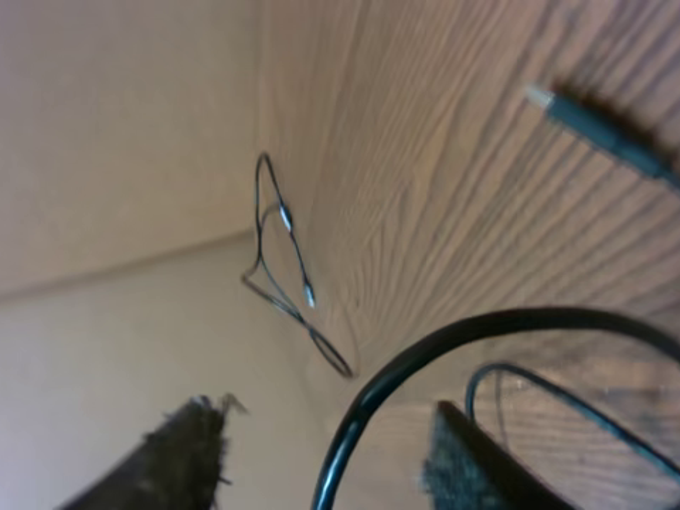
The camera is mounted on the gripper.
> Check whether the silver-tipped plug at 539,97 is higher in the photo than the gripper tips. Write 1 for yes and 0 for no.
1.
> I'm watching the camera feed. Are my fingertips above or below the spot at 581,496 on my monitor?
Above.
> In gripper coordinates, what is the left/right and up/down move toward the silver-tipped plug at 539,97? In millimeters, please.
Right: 72 mm, then up: 54 mm.
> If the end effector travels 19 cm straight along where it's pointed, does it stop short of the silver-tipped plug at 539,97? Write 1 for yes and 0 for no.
0
